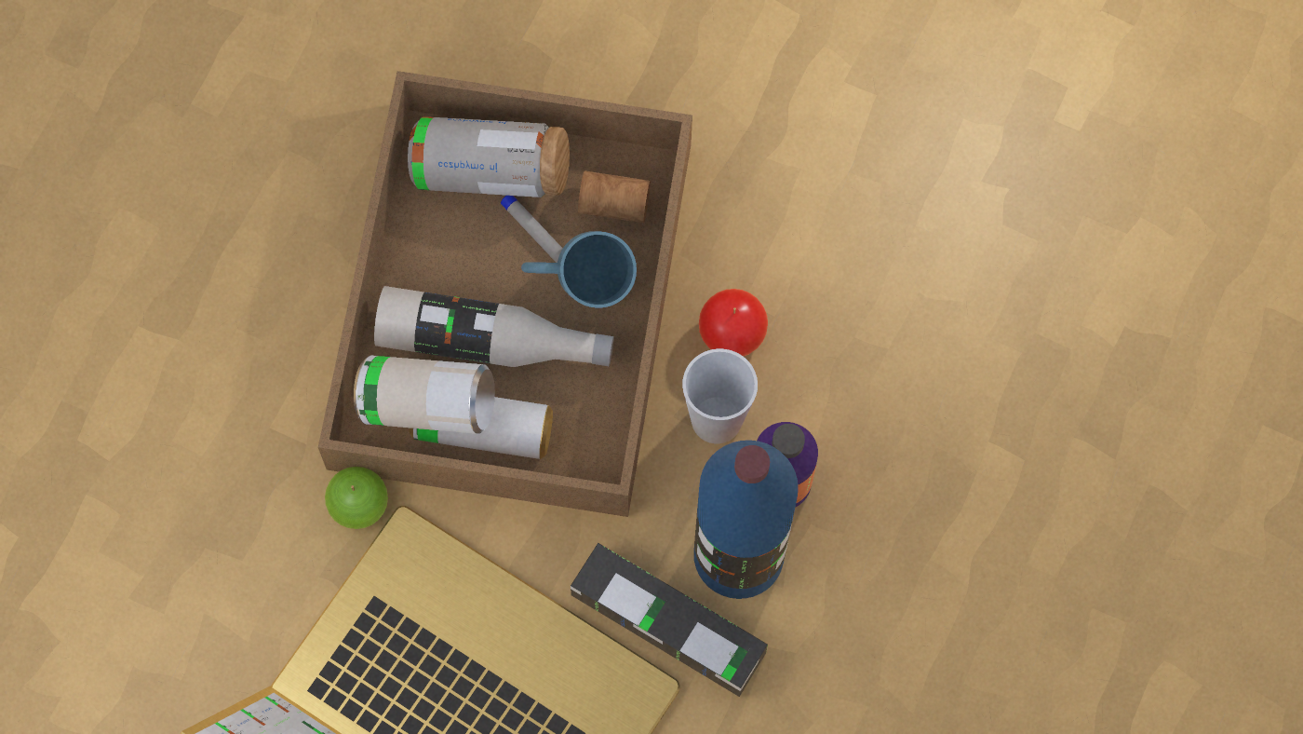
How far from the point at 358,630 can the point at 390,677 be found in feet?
0.185

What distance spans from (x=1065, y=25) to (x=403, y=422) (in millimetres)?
820

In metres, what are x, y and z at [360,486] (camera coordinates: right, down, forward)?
(-0.279, 0.115, 2.534)

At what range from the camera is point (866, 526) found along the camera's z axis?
2.582m

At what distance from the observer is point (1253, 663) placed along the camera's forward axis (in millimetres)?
2540

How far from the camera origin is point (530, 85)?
8.966ft

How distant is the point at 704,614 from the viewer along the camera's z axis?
2512 mm

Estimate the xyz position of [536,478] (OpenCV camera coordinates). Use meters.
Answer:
(-0.109, 0.106, 2.518)

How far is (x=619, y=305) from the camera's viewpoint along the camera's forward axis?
2.652m

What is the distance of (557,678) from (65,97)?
79.8 cm

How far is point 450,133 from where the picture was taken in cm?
262.7

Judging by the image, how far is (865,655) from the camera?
8.335 ft

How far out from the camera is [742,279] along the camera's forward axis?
2665 mm

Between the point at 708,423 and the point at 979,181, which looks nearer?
the point at 708,423

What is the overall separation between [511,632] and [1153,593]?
2.041ft

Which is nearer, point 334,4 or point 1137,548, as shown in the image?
point 1137,548
